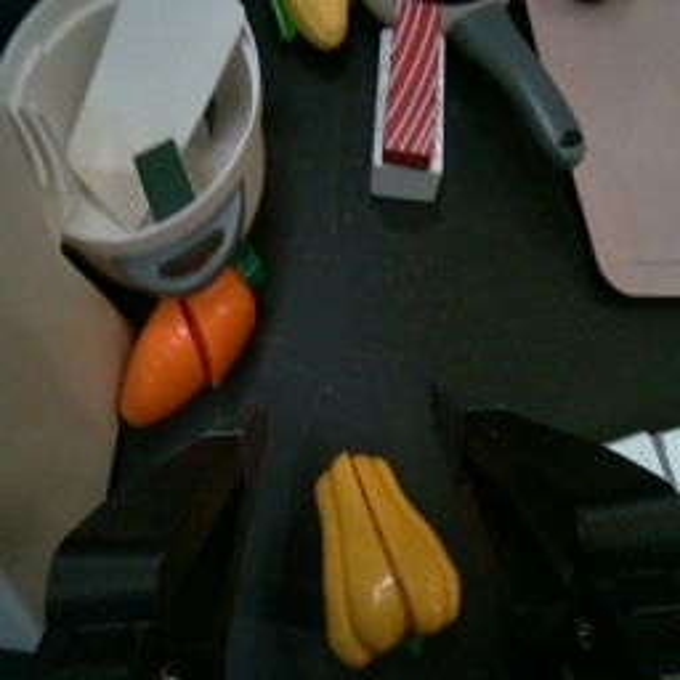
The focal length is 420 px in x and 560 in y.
camera to the point at <402, 181> distance pls
Measure in inches. 8.8in
Any carrot in view? yes
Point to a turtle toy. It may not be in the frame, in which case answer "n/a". n/a
Where in the image can you see a grey pan handle? It may not be in the frame, in which case answer "n/a". <529, 96>
What's farther from the viewpoint: the yellow toy at pixel <386, 559> or the point at <548, 389>? It may not be in the frame, in which case answer "n/a". the point at <548, 389>
